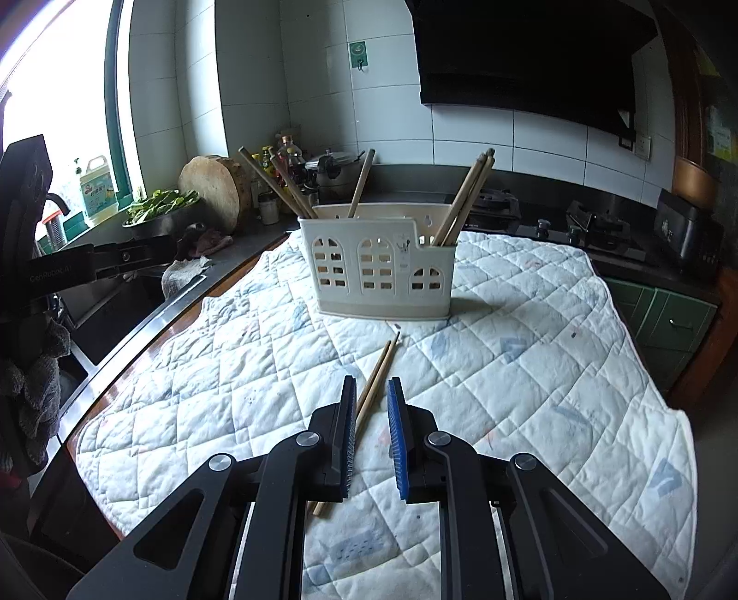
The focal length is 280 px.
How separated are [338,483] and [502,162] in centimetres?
122.5

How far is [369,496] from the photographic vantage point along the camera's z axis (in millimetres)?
201

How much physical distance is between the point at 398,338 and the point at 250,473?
0.304 m

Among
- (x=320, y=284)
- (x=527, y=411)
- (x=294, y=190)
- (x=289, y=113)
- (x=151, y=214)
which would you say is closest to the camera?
(x=527, y=411)

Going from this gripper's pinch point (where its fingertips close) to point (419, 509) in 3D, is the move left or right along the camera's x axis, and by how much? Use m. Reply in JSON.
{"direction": "right", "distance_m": 0.041}

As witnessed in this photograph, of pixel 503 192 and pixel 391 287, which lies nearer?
pixel 391 287

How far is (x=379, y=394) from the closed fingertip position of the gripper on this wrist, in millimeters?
166

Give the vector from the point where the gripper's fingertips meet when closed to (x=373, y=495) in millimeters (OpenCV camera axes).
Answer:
(4, 113, 71)

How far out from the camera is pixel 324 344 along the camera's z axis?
360 millimetres

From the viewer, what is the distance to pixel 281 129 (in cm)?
104.8

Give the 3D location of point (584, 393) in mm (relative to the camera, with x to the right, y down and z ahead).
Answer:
(249, 90, 247)

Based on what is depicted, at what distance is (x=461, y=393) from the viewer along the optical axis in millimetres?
279

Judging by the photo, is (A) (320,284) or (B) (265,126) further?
(B) (265,126)

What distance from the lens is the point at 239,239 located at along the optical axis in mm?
822

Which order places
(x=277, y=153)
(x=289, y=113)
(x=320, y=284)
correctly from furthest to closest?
(x=289, y=113) → (x=277, y=153) → (x=320, y=284)

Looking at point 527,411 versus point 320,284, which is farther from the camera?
point 320,284

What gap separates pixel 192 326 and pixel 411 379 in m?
0.384

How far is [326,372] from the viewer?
1.051ft

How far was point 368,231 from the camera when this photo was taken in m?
0.321

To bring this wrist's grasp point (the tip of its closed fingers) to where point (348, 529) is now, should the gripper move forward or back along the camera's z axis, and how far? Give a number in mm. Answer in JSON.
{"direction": "forward", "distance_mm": 46}

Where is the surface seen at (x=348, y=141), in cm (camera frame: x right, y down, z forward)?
(-8.5, -76.7, 108.9)

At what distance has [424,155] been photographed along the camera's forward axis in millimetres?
1036

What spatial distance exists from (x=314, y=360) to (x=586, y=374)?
0.340m

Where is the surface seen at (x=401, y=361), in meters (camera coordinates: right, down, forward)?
(0.040, 0.054, 0.326)

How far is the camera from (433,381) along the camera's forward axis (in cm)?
29.7

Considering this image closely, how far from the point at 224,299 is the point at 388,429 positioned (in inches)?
14.53

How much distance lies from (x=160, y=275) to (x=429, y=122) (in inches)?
44.07
